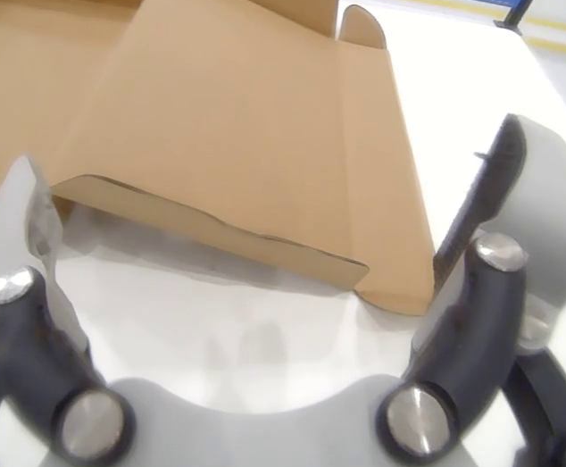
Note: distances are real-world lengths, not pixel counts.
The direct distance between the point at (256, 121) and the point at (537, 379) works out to 0.276 m.
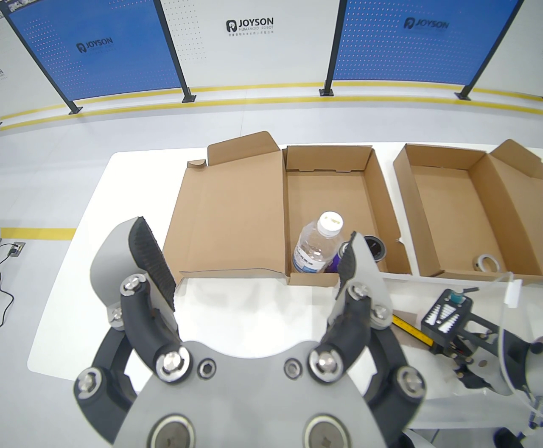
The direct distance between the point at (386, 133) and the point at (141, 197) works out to 2.034 m.
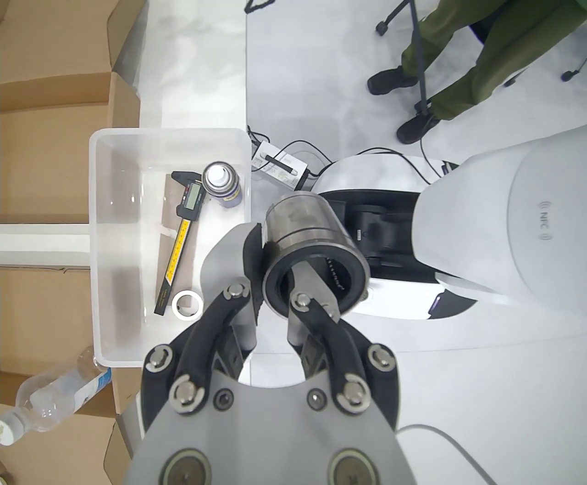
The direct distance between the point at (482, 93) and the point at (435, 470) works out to 1.950 m.
